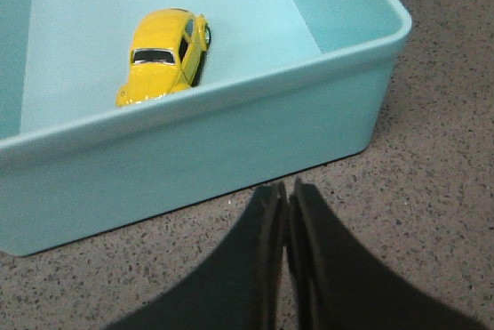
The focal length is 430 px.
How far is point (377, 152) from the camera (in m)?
0.272
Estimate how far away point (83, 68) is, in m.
0.334
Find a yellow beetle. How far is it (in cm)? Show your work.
Pixel: (171, 41)
Edges: (130, 51), (196, 70)
Span in pixels = √((196 − 130)² + (70 − 51)²) = 69 px
Actual span ≈ 4.6 cm
Depth = focal length × actual span / span in pixels = 430 × 4.6 / 69 = 28.7 cm
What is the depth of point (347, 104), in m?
0.219
